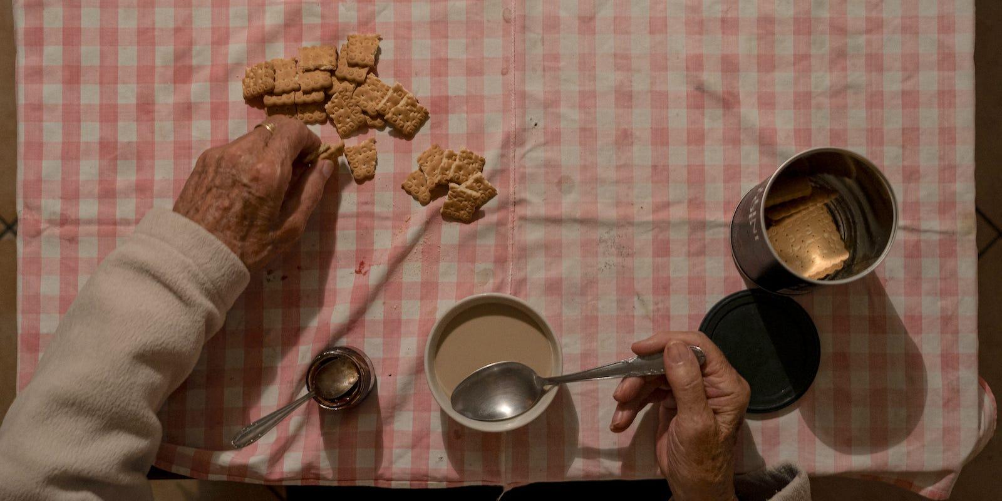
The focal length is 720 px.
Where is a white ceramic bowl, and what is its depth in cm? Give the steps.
Location: (441, 391)
Edge pixels: (465, 299), (514, 428)
Apparent size = √((514 - 465)² + (428 - 299)²) = 138 px
Physical size ≈ 11.0 cm
Distance from the camera = focal length · physical size / apparent size = 720 · 11.0 / 138 = 57.4 cm
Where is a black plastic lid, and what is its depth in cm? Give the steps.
Location: (766, 346)
Edge pixels: (731, 295), (801, 395)
Apparent size = √((801 - 731)² + (395 - 295)²) = 122 px
Physical size ≈ 10.6 cm
Distance from the camera = focal length · physical size / apparent size = 720 · 10.6 / 122 = 62.6 cm
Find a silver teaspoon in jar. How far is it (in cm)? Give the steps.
Location: (322, 388)
Edge pixels: (233, 445), (355, 365)
Apparent size = √((355 - 233)² + (445 - 365)²) = 146 px
Physical size ≈ 12.5 cm
Distance from the camera = focal length · physical size / apparent size = 720 · 12.5 / 146 = 61.6 cm
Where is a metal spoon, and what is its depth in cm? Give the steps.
Location: (528, 386)
Edge pixels: (450, 400), (704, 354)
Apparent size = √((704 - 450)² + (400 - 354)²) = 258 px
Physical size ≈ 20.9 cm
Distance from the camera = focal length · physical size / apparent size = 720 · 20.9 / 258 = 58.3 cm
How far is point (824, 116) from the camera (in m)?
0.64
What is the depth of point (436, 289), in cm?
63.7
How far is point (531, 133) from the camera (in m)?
0.65
